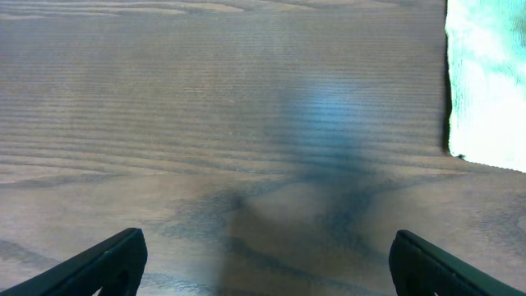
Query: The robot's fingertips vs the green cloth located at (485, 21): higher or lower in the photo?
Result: lower
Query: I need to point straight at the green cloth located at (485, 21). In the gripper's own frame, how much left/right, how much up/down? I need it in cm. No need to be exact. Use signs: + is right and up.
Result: 21, 7
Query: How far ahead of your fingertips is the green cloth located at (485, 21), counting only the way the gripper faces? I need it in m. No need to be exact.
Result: 0.21
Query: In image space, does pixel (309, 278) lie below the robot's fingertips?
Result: yes
